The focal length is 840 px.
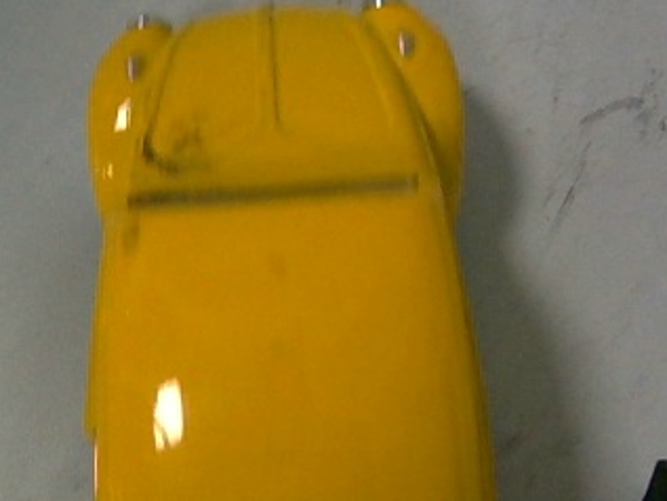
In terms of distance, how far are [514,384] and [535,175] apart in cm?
3.1

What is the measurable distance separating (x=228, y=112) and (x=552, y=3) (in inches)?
2.63

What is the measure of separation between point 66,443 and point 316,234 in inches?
1.87

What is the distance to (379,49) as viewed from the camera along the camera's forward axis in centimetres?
10.6

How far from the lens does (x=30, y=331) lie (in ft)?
0.36

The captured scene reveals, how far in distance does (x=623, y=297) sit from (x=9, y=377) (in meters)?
0.08

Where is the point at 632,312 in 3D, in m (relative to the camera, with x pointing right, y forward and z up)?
(0.040, 0.120, -0.009)

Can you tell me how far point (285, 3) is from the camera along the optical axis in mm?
137

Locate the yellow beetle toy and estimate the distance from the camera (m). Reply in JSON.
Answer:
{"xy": [276, 428], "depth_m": 0.079}

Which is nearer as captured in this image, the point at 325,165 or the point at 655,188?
the point at 325,165

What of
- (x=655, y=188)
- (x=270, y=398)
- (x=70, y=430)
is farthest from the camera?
(x=655, y=188)

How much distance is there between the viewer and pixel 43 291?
112 millimetres

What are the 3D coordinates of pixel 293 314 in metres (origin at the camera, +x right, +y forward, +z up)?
(-0.004, 0.084, -0.006)

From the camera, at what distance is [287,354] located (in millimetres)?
82

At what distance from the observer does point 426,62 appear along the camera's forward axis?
0.11 meters

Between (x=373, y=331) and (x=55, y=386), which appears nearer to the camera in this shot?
(x=373, y=331)

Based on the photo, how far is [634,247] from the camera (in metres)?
0.12

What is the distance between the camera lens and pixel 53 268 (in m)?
0.11
